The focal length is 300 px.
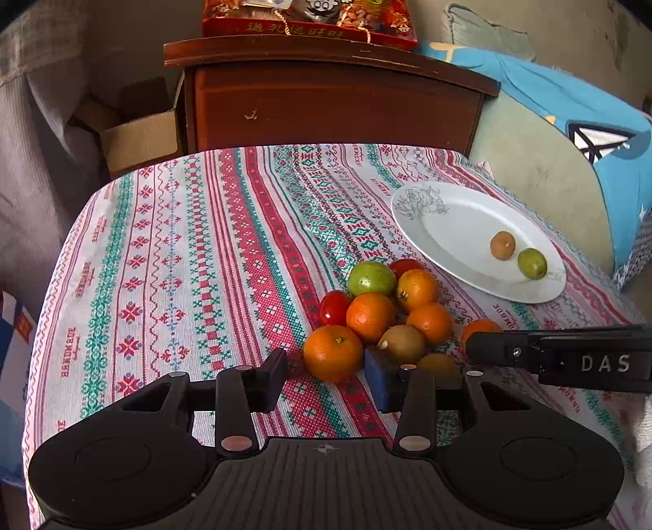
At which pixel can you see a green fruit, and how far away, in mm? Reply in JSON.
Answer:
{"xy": [371, 278], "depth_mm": 196}

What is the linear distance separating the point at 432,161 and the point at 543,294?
0.927ft

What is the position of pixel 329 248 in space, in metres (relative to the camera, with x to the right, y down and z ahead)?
(0.001, -0.026, 0.248)

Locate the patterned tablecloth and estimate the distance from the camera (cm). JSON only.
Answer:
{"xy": [171, 253], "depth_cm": 22.7}

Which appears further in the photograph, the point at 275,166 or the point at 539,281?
the point at 275,166

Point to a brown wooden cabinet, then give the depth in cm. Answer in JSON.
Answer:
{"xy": [326, 106], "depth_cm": 32.9}

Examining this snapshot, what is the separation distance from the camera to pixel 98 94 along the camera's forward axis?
1.448ft

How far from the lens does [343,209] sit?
29.0 centimetres

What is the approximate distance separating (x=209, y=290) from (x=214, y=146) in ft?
0.668

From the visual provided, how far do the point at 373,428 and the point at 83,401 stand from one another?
0.169 metres

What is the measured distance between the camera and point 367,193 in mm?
325

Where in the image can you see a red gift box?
(309, 18)

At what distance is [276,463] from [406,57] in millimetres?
418

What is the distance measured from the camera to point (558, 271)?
250mm

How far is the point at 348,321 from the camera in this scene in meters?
0.175

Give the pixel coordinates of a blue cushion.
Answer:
[571,106]

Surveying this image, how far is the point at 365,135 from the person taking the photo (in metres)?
0.378

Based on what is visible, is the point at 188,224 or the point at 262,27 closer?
the point at 188,224

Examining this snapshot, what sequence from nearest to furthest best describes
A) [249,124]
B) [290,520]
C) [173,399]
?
[290,520] < [173,399] < [249,124]

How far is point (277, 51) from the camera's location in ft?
0.819

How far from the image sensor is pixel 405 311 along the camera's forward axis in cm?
19.9

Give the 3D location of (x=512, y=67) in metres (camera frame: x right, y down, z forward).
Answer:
(0.302, -0.350, 0.334)

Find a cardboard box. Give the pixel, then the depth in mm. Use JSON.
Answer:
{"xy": [138, 130], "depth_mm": 349}
